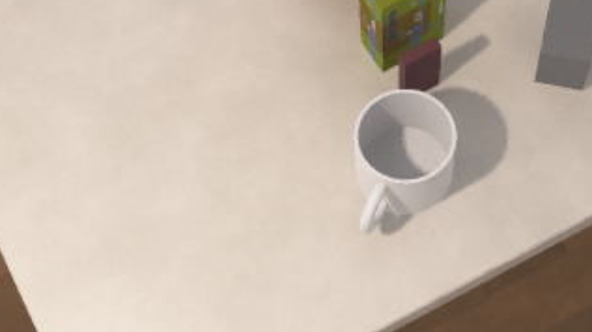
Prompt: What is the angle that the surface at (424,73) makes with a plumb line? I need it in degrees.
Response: 0

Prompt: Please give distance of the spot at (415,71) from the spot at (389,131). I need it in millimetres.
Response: 64

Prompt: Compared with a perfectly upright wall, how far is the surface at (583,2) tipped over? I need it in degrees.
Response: 90

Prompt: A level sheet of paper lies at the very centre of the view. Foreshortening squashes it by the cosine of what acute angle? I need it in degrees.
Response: 22

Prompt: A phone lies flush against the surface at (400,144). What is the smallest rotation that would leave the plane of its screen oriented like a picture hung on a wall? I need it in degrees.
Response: 90

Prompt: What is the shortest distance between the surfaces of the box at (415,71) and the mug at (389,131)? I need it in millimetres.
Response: 22

